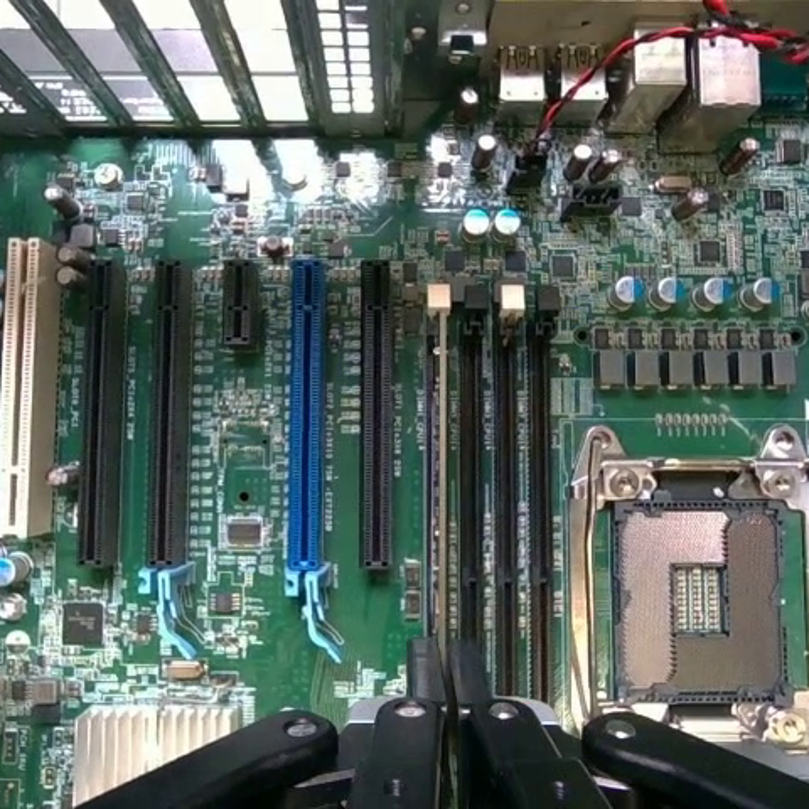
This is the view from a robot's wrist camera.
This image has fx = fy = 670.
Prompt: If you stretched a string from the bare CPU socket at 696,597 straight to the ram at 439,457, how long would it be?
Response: Approx. 3.4 inches.

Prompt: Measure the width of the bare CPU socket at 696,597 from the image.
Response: Approx. 1.9 inches.

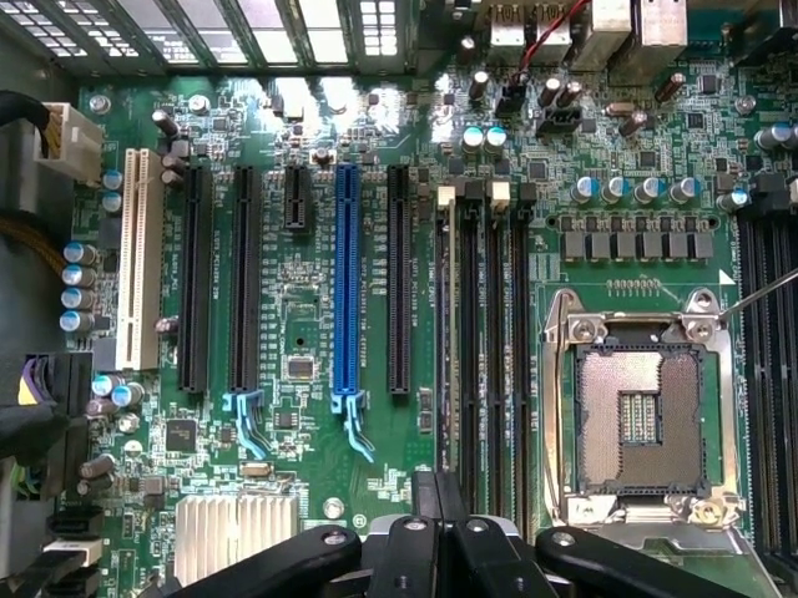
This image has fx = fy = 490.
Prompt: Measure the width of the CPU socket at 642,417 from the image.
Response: Approx. 3.1 inches.

